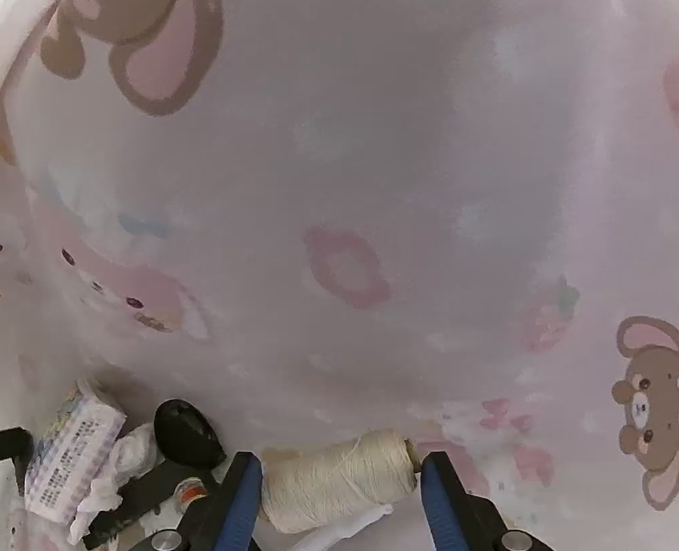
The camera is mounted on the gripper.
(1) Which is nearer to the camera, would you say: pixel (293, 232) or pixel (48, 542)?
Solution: Pixel (293, 232)
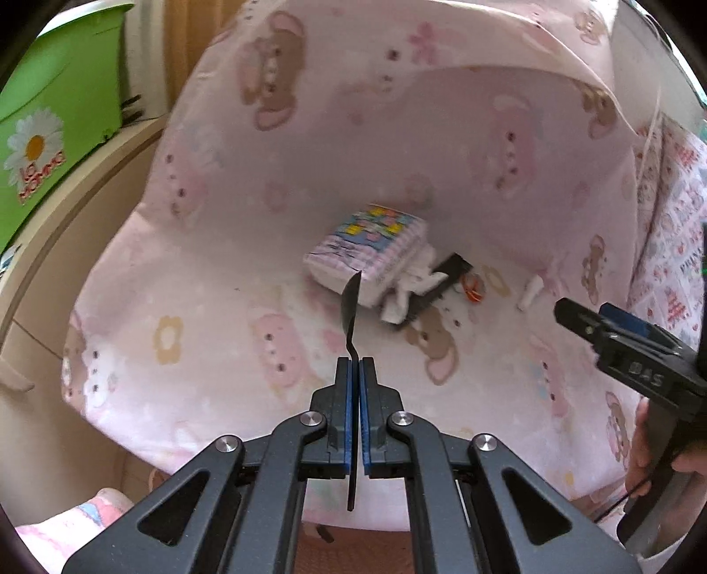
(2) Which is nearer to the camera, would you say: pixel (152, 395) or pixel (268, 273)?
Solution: Pixel (152, 395)
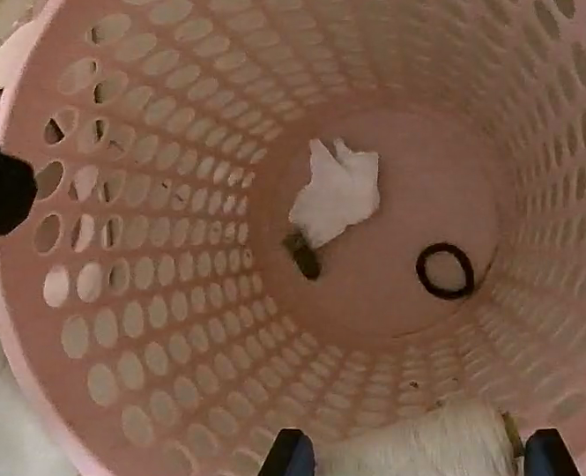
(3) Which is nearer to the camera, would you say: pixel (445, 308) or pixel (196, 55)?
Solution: Pixel (196, 55)
